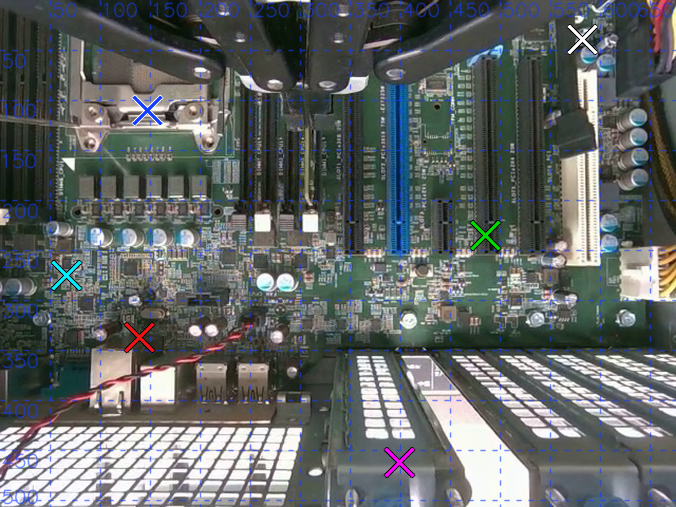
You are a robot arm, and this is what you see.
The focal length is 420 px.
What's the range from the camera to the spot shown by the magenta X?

86 mm.

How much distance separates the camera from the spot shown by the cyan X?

194 mm.

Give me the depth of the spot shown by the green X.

184 mm.

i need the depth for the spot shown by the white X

192 mm.

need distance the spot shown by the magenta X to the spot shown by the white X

204 mm.

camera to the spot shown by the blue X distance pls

189 mm.

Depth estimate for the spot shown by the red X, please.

187 mm.

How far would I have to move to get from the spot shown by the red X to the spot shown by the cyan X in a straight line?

48 mm.

